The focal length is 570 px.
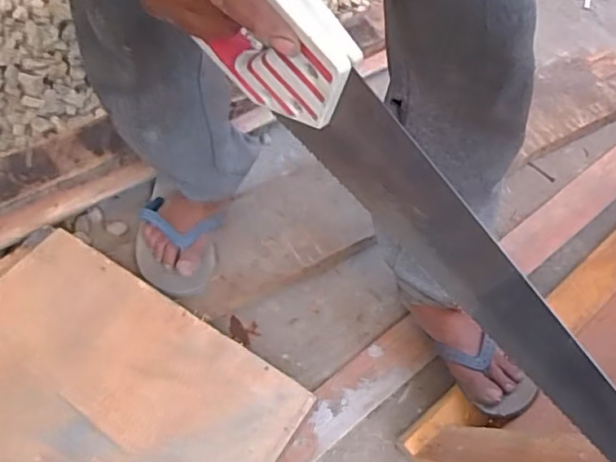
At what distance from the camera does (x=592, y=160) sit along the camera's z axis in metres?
0.99

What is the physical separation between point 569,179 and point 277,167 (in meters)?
0.51

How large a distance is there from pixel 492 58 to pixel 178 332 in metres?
0.50

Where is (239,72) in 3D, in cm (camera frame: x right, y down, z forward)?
(-4.2, -10.3, 39.3)

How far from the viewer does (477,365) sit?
0.68m

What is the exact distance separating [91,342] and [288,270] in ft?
0.90

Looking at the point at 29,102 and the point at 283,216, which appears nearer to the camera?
the point at 283,216

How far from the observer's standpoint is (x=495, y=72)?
1.451 feet

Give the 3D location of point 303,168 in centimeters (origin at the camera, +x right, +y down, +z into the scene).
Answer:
(-0.1, -10.4, 99.6)

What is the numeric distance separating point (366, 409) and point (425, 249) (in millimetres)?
447

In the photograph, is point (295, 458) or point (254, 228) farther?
point (254, 228)

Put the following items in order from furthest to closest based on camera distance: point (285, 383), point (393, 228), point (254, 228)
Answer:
point (254, 228), point (285, 383), point (393, 228)

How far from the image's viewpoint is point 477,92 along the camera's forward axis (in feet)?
1.60

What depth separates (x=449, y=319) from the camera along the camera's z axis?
72.3 centimetres

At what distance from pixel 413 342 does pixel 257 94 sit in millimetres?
503

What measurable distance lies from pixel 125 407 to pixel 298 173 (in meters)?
0.47

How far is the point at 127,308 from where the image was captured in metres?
0.75

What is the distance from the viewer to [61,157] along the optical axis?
89.0 centimetres

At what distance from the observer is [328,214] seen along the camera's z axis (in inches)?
35.02

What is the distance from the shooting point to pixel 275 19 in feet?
1.00

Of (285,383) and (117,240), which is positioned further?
(117,240)

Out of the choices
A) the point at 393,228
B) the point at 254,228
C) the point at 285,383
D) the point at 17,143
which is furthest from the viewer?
the point at 17,143

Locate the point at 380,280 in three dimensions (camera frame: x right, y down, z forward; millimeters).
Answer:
(114, 76, 853)
